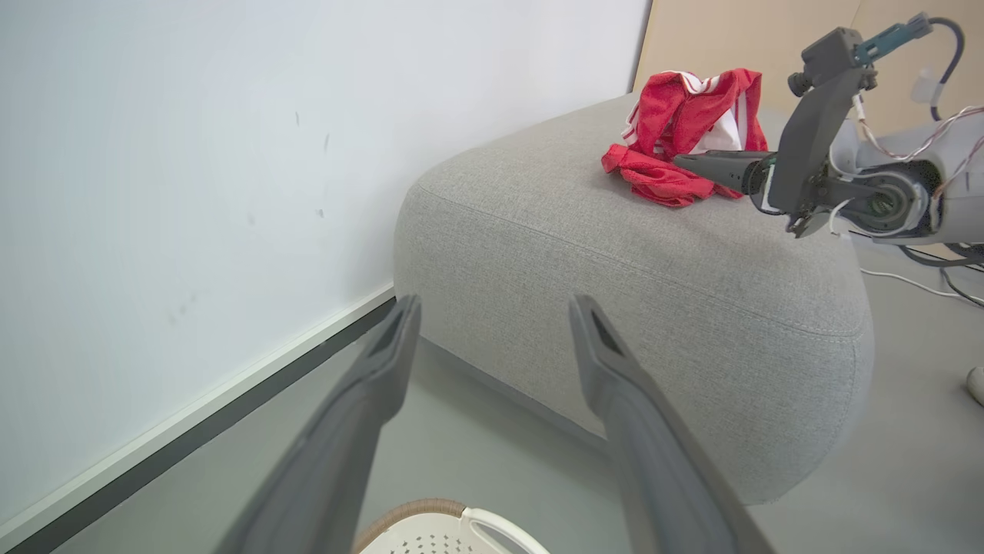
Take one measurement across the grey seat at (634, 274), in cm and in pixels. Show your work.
Physical span: about 49.9 cm
Edges: (440, 164), (861, 404)
Apparent span = sqrt((861 - 440)^2 + (404 - 164)^2) = 485 px
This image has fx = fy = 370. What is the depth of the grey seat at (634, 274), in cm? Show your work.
Distance = focal length * physical span / apparent span = 370 * 49.9 / 485 = 38.1 cm
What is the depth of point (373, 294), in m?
0.660
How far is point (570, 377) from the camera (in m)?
0.414
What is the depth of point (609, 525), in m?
0.461
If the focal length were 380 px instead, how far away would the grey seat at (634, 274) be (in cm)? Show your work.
Distance = focal length * physical span / apparent span = 380 * 49.9 / 485 = 39.1 cm
